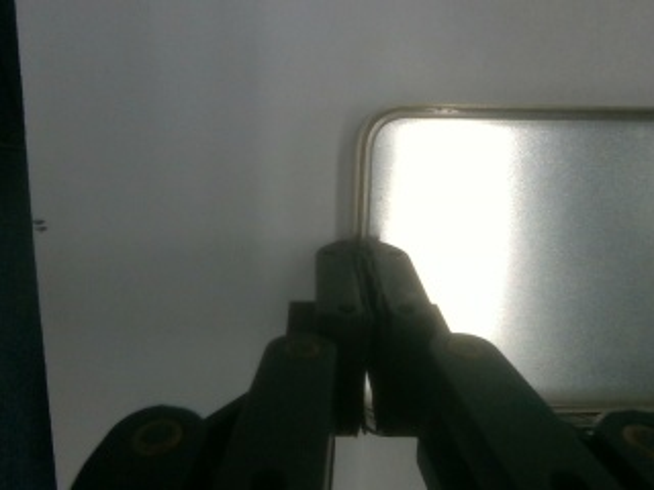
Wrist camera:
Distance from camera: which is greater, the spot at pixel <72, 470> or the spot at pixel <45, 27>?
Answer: the spot at pixel <72, 470>
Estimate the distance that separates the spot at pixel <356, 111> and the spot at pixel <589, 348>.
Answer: 87 mm
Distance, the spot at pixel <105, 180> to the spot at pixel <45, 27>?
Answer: 34 mm
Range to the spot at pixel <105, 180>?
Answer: 101 mm
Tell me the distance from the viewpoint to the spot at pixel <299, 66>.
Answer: 98 mm
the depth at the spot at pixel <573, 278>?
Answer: 113 mm
